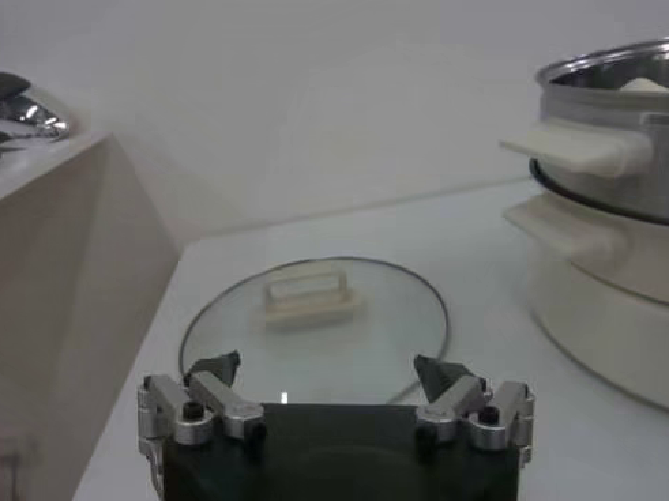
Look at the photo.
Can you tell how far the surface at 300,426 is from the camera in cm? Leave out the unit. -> 15.2
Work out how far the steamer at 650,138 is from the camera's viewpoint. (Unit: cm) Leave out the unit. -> 25.9
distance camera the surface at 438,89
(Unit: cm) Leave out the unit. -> 67.3
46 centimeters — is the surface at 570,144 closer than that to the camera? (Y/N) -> Y
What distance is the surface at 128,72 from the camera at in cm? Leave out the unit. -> 61.8
